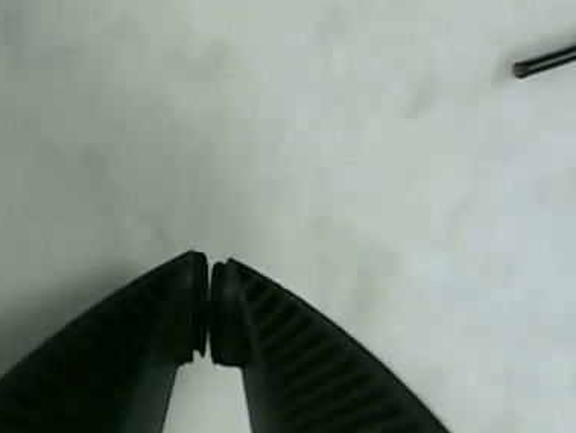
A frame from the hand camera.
<question>closer to camera: pixel (332, 55) or pixel (134, 339)?</question>
<answer>Pixel (134, 339)</answer>
<question>how far away is pixel (46, 93) from pixel (332, 55)
A rough figure will do.</question>
<answer>6 cm</answer>
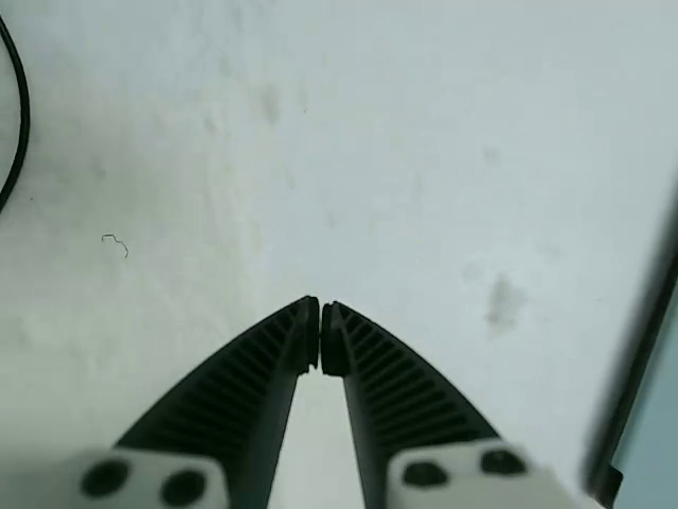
<question>closer to camera: pixel (381, 451) or pixel (614, 229)?</question>
<answer>Pixel (381, 451)</answer>
<question>how far away is pixel (381, 451) from pixel (634, 441)
A rough figure will do.</question>
<answer>23 cm</answer>
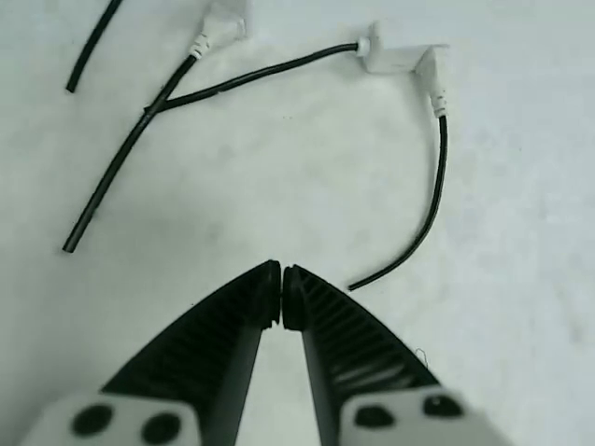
<question>closer to camera: pixel (365, 246) or pixel (529, 97)?</question>
<answer>Pixel (365, 246)</answer>
<question>how far away is pixel (506, 205) from pixel (238, 32)
A rough figure will do.</question>
<answer>20 cm</answer>
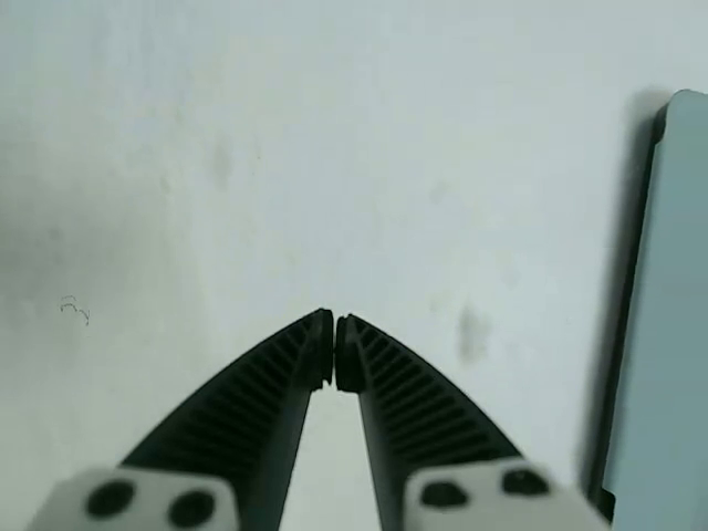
<question>how far away is pixel (79, 53) from pixel (222, 362)
A rough figure will do.</question>
<answer>16 cm</answer>
